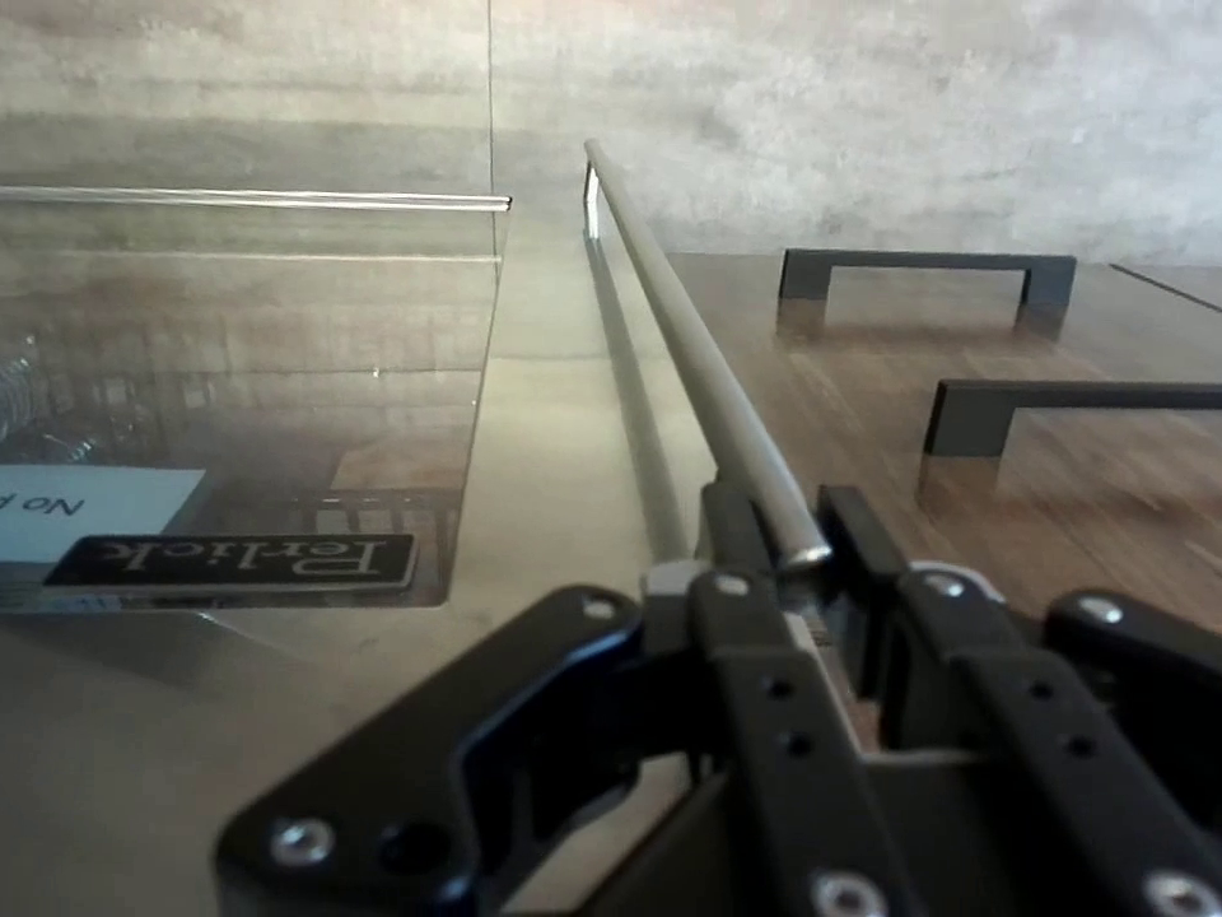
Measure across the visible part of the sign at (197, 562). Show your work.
Real size: about 8.1 cm
Edge pixels: (57, 564), (414, 561)
Size in pixels = sqrt((414 - 57)^2 + (564 - 561)^2) = 357 px
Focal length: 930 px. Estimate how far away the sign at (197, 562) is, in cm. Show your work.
Depth = focal length * real size / size in pixels = 930 * 8.1 / 357 = 21.1 cm
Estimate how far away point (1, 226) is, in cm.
68.4
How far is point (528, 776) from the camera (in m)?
0.107
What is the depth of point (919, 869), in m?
0.080
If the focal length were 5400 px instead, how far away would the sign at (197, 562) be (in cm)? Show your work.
Depth = focal length * real size / size in pixels = 5400 * 8.1 / 357 = 122.5 cm
